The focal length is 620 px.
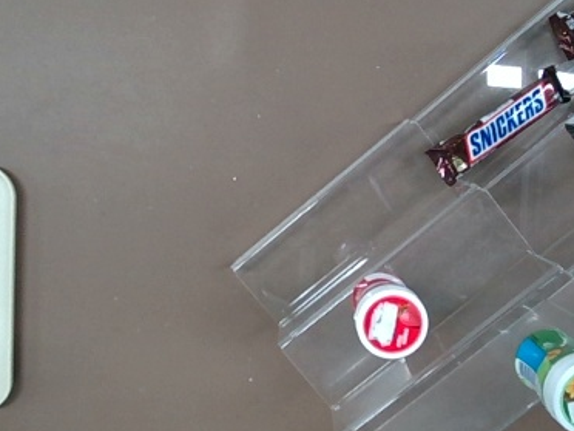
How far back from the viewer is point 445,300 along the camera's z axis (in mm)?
602

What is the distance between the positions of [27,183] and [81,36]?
155 millimetres

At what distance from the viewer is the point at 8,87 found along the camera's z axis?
61.5 cm

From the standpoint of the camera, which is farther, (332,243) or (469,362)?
(332,243)

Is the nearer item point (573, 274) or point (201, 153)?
point (573, 274)

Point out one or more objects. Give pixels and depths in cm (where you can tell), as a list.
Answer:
- brown bench (178,53): 60.1 cm
- clear stepped display (471,254)

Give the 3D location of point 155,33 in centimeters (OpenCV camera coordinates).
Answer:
(-12.7, -17.6, 60.0)

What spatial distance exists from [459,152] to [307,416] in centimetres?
30.9

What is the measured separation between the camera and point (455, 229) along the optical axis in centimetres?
59.5

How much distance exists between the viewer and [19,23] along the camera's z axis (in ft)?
2.00

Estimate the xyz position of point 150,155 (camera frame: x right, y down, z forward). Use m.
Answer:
(-0.136, -0.060, 0.612)

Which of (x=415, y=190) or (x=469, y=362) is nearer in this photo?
(x=469, y=362)

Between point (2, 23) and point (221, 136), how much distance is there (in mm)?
239

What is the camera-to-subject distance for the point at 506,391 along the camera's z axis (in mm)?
500

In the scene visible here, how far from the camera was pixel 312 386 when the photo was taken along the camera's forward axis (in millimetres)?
592

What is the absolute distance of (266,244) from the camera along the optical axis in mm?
609

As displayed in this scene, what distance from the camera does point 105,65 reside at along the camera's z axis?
60.6cm

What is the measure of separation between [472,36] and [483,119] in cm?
11.4
